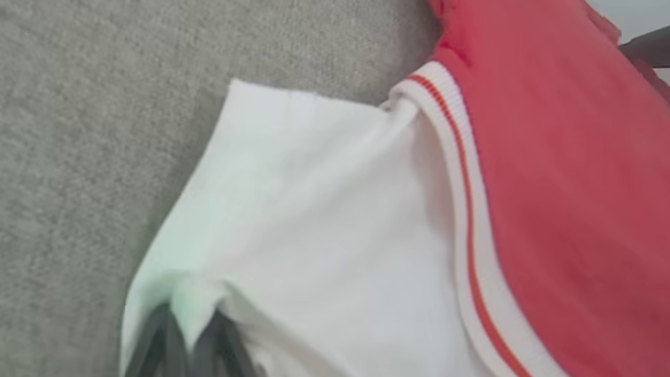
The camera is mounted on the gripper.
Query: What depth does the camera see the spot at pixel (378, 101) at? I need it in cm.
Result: 14.8
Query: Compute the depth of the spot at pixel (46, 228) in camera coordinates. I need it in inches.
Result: 3.2
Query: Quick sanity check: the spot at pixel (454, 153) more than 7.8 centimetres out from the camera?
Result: Yes
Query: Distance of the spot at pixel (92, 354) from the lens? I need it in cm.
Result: 7.9
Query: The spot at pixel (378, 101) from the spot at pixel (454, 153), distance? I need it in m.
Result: 0.022
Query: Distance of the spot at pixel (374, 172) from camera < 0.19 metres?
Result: Yes
